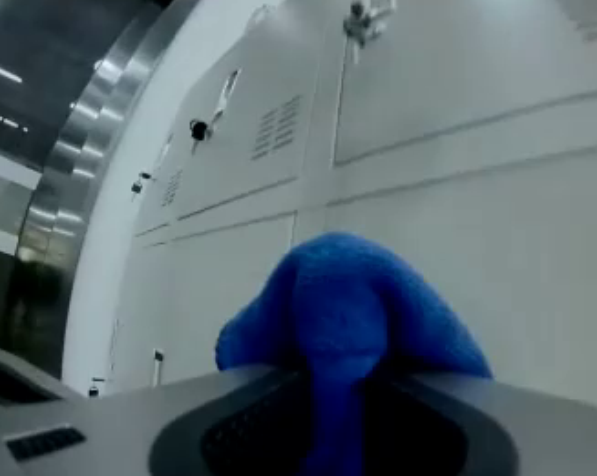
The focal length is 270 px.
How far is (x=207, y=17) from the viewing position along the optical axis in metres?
0.84

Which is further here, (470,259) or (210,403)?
(470,259)

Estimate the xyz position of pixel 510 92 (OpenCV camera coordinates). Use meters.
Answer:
(0.109, -0.077, 0.107)

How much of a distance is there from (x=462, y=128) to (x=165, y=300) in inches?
14.25

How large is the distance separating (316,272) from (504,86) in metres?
0.14

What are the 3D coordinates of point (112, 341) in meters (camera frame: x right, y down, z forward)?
(-0.407, 0.226, 0.539)

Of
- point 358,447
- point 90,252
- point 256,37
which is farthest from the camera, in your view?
point 90,252

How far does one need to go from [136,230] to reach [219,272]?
0.45 metres

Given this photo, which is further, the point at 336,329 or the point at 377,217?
the point at 377,217

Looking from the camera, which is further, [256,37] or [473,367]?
[256,37]

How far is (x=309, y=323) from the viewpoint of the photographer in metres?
0.09

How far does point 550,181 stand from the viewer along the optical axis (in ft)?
0.28

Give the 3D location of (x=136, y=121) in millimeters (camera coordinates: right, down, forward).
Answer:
(-443, -304, 664)

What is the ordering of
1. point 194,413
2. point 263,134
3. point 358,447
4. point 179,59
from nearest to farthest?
point 194,413, point 358,447, point 263,134, point 179,59

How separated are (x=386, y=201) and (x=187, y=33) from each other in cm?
101.2

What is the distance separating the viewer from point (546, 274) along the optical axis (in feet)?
0.27

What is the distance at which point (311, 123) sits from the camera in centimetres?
22.0

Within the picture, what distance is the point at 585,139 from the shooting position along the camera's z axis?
0.253 feet

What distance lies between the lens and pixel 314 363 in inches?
3.48

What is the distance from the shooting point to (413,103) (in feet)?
0.49

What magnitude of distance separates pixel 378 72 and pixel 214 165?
0.24 m

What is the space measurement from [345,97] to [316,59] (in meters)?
0.09

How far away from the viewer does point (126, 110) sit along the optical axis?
62.6 cm
